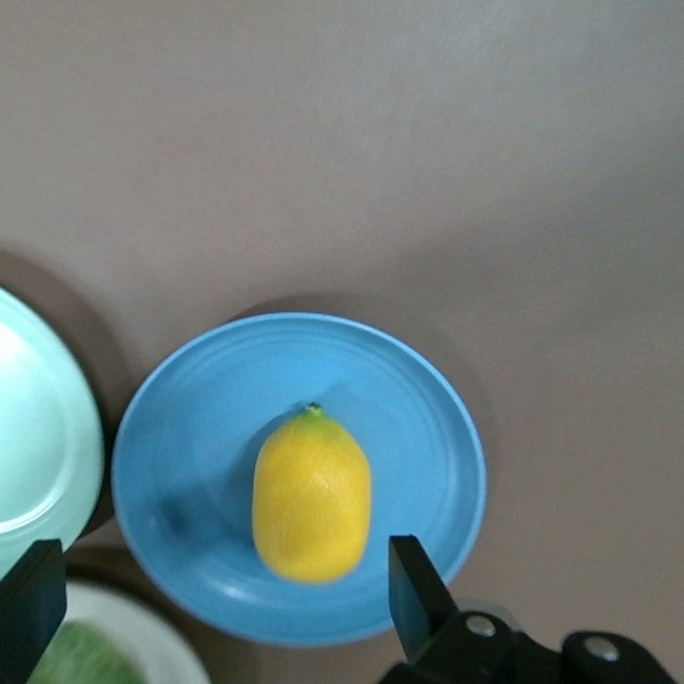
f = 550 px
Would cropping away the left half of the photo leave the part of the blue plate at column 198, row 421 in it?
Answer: No
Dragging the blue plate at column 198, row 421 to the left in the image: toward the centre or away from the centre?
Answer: Away from the centre
